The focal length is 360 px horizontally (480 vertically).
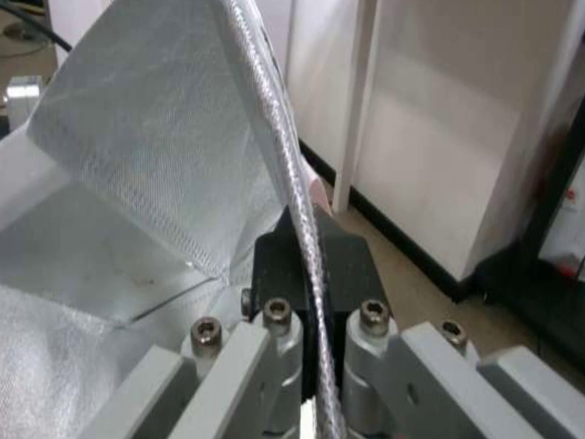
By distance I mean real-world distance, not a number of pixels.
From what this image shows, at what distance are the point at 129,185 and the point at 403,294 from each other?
937 mm

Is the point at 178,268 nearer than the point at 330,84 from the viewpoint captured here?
Yes

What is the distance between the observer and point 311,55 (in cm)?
134.6

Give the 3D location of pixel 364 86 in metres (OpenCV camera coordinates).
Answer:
(0.221, -0.307, 1.110)

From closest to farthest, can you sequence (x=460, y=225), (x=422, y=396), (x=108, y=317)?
(x=422, y=396), (x=108, y=317), (x=460, y=225)

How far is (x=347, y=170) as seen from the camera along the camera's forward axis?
1.211 m

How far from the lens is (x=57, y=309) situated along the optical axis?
21.4 centimetres

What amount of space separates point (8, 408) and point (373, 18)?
3.462ft

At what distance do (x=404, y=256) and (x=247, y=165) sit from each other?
100.1 centimetres

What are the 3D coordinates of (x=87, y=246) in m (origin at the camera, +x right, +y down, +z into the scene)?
(-0.118, 0.012, 0.199)

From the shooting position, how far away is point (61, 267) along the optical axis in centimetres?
20.2

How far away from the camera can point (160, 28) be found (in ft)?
0.539

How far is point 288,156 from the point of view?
0.121 meters

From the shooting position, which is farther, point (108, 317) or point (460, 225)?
point (460, 225)

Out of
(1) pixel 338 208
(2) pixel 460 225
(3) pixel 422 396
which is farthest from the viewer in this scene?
(1) pixel 338 208

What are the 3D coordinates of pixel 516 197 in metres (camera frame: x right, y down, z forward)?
(0.609, -0.045, 0.998)

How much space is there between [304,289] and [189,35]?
116mm

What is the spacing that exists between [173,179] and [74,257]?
0.067 meters

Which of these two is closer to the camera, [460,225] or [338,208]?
[460,225]

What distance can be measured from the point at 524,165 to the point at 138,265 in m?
1.002

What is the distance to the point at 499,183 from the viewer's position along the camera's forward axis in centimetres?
89.7

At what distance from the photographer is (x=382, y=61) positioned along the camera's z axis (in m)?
1.089

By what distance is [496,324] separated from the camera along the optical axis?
99.6 cm
